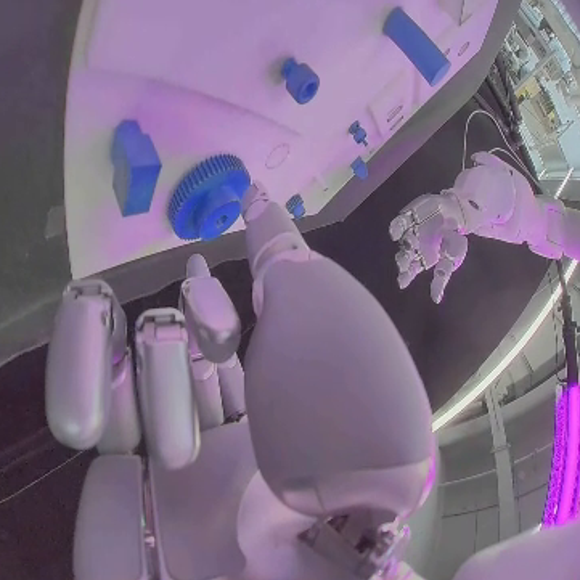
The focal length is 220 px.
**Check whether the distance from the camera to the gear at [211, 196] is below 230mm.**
Yes

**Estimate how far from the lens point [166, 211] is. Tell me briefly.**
Approximately 120mm.

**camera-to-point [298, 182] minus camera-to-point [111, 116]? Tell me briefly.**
by 177mm

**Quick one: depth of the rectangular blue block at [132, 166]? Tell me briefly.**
About 54mm.

